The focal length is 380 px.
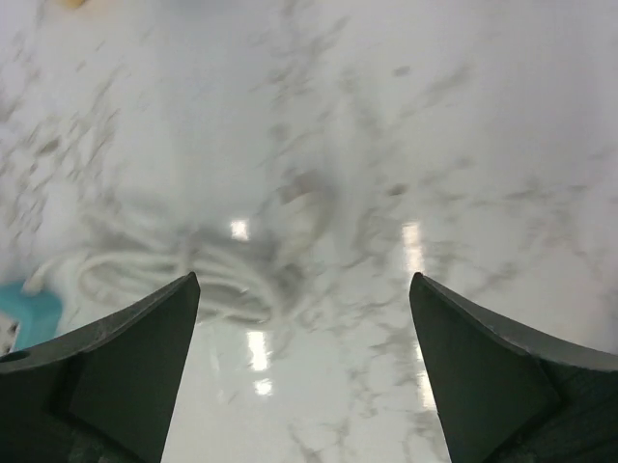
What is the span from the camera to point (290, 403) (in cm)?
29.8

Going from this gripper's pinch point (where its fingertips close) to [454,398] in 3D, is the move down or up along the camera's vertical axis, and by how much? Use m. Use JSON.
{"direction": "down", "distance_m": 0.026}

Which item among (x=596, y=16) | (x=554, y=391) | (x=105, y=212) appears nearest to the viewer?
(x=554, y=391)

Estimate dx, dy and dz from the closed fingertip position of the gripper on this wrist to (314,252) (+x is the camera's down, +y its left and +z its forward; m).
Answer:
(-0.006, -0.007, 0.136)

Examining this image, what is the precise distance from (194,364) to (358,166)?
0.204m

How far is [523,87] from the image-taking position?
10.11 inches

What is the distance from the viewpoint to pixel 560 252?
26.2 centimetres

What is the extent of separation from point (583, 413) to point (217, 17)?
312 mm

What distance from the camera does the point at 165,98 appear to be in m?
0.291

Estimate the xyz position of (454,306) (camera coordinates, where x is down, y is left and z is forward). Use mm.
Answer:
(21, -42, 107)

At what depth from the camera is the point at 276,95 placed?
27.9 centimetres

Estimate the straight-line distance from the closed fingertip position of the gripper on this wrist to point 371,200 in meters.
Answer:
0.144

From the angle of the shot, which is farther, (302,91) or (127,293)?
(127,293)

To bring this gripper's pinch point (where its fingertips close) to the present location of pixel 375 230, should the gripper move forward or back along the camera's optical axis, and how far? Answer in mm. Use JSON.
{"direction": "forward", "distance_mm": 129}

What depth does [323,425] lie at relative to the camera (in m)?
0.296

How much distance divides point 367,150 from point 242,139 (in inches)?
3.69

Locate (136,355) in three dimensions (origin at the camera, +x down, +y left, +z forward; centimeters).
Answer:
(3.2, 4.4, 9.7)

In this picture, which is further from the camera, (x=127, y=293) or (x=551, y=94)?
(x=127, y=293)

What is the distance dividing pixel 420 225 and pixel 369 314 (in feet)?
0.252

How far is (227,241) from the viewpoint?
29.4cm

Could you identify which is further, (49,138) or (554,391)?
(49,138)

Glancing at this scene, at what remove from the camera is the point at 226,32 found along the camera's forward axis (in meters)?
0.280

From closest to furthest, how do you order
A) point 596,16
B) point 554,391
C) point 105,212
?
point 554,391 → point 596,16 → point 105,212

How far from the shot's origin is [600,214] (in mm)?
257

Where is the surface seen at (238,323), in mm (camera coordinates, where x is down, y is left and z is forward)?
(66, 50, 272)

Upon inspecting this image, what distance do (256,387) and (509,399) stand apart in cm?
25.4

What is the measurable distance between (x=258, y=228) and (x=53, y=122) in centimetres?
19.1
